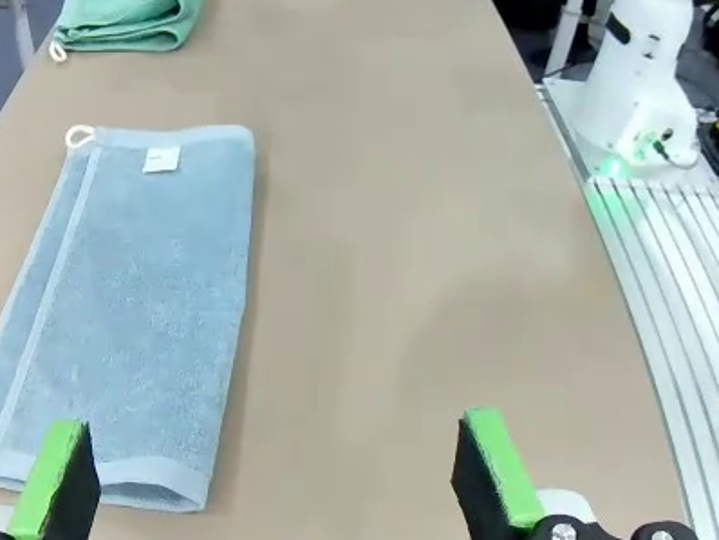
1. Estimate how far from the lens the table at pixel x=277, y=484 is. No need to be exact.
about 39 cm
2. distance from camera to the spot at x=373, y=26? No need to be exact.
about 79 cm
3. What's the as-the-crow-flies distance from the table at pixel x=277, y=484 to the spot at x=188, y=383? No need to be exact.
about 9 cm
4. Find the depth of the spot at x=519, y=148. No need to be exact.
about 65 cm
5. Measure how far the spot at x=214, y=526 and the spot at x=663, y=62 are from each other. No need to be exact.
about 79 cm
6. How far off is the spot at x=663, y=62 from whoever took this picture? No need to be exact.
about 80 cm
7. does the spot at x=188, y=383 sit closer to the lens than the spot at x=503, y=270 does
yes
